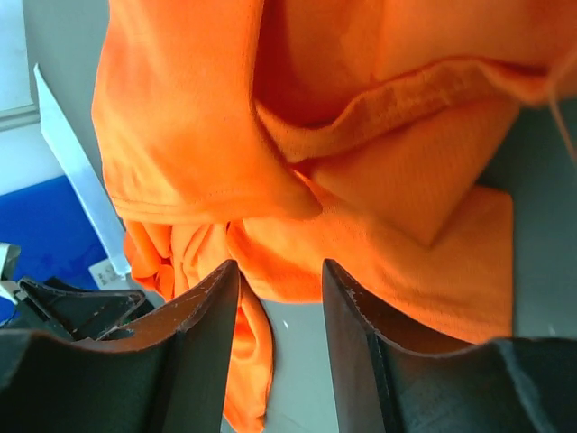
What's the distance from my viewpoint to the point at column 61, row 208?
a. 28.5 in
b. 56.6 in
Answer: a. 28.5 in
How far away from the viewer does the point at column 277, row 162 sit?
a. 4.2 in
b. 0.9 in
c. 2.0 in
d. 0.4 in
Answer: a. 4.2 in
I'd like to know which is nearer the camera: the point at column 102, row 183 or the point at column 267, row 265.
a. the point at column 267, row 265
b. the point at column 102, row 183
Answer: a. the point at column 267, row 265
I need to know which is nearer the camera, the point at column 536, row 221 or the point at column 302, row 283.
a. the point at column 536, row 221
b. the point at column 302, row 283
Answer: a. the point at column 536, row 221
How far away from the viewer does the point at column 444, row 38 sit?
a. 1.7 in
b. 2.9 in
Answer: b. 2.9 in
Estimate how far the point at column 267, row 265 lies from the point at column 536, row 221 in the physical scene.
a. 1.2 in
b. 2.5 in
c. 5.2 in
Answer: c. 5.2 in
